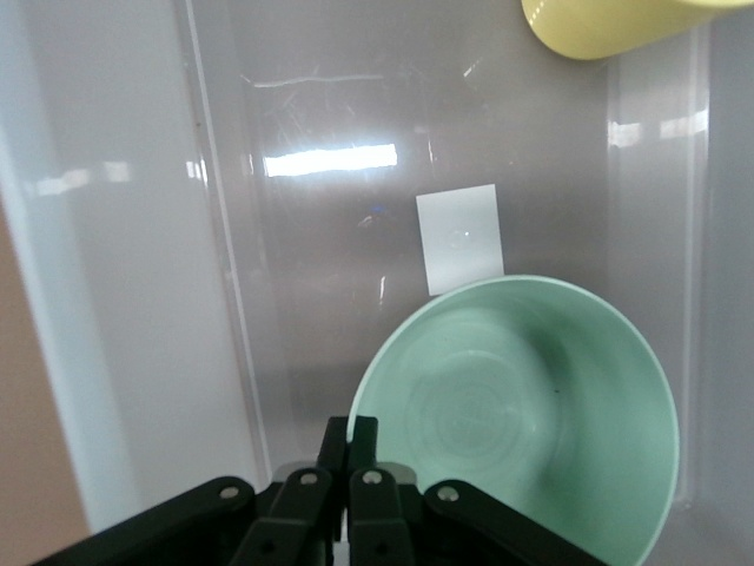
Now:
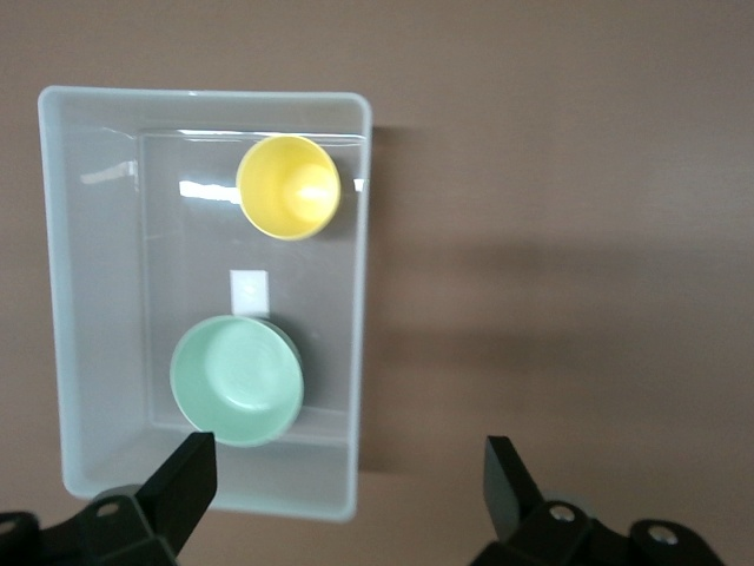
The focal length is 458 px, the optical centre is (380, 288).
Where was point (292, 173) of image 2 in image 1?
out of view
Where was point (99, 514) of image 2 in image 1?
on the gripper
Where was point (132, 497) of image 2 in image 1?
on the gripper
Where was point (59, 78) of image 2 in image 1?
out of view
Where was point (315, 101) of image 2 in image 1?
out of view
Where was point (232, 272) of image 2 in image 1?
[417, 195]
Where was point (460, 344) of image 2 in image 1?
out of view
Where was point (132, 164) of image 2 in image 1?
out of view
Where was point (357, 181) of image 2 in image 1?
out of view
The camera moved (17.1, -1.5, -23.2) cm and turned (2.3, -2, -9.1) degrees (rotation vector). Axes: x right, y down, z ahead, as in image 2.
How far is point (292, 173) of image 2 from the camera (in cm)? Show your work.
In image 1: out of view, so can't triangulate
Estimated depth ≈ 41.5 cm
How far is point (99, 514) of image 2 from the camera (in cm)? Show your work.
In image 1: it moves with the camera, so can't triangulate
Estimated depth ≈ 10.2 cm
